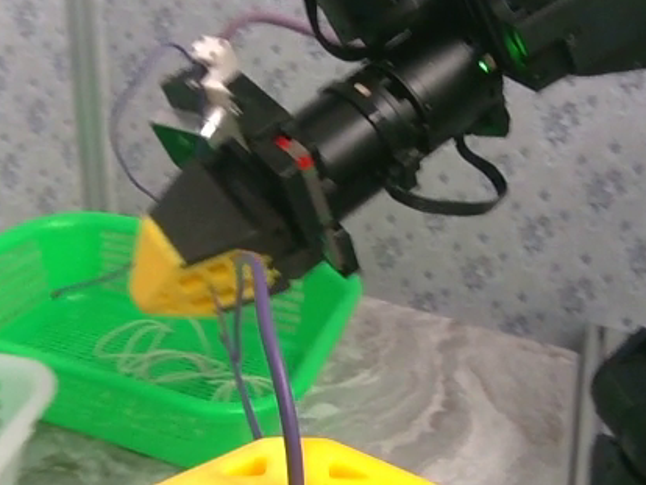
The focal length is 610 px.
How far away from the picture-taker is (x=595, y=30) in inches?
10.38

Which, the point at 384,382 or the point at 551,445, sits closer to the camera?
the point at 551,445

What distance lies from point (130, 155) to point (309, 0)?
691mm

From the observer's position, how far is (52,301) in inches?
26.06

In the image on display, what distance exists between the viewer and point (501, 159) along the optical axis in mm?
710

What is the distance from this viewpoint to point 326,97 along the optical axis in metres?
0.29

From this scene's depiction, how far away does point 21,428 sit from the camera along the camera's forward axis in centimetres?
35.1

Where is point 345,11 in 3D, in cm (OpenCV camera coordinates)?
(1.0, -10.3, 27.4)

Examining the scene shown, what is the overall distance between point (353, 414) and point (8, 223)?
0.57 metres

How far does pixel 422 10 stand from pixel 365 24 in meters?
0.03

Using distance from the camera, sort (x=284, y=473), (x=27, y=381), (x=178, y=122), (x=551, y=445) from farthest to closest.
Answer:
1. (x=551, y=445)
2. (x=27, y=381)
3. (x=178, y=122)
4. (x=284, y=473)

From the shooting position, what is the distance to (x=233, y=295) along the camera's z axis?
0.28 m

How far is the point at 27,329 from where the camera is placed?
617mm

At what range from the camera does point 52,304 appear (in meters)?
0.66

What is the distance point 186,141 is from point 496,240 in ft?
1.67

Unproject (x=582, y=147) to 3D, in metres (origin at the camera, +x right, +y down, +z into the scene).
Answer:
(0.278, -0.102, 0.673)

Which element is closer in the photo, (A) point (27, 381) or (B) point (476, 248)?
(A) point (27, 381)
